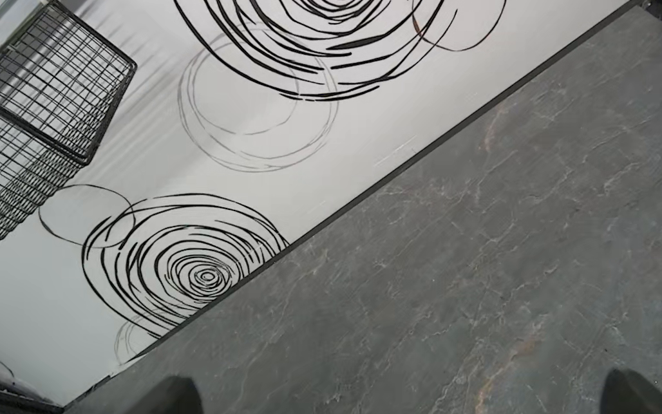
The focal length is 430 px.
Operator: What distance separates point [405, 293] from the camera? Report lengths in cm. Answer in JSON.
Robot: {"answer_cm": 48.4}
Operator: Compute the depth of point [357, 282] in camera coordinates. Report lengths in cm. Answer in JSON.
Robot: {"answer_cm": 54.5}
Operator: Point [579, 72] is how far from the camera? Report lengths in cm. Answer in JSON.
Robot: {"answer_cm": 45.2}
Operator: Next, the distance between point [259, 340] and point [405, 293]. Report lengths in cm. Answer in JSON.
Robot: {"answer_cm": 23.0}
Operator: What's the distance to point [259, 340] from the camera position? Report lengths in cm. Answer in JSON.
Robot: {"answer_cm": 61.8}
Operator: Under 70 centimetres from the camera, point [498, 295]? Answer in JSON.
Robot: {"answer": true}
